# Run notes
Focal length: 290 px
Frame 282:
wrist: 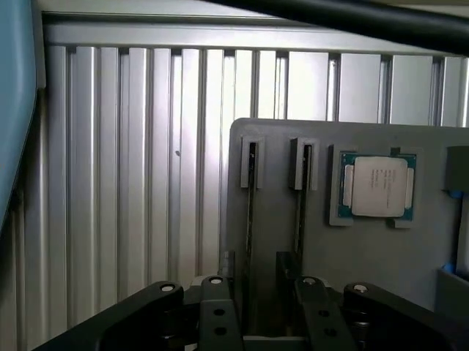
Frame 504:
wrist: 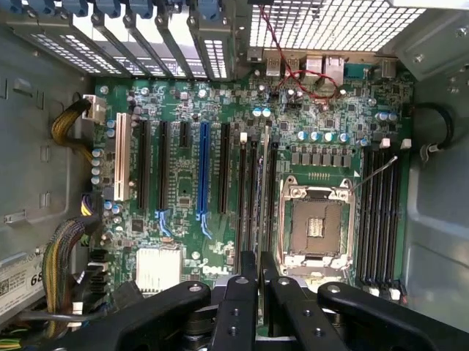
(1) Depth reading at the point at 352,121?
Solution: 0.29 metres.
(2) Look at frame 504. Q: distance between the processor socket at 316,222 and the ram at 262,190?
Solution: 0.06 metres.
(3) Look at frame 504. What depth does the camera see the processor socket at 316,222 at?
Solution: 0.29 metres.
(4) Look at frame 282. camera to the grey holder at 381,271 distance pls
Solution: 0.22 metres.
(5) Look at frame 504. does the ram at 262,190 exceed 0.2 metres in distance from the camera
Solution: Yes.
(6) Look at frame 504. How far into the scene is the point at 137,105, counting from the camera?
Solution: 0.29 metres.
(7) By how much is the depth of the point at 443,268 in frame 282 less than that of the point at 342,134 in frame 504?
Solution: 0.07 metres.
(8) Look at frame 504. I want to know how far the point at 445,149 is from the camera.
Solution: 0.25 metres.
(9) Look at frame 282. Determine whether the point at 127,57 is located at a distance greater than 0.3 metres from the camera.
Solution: No.
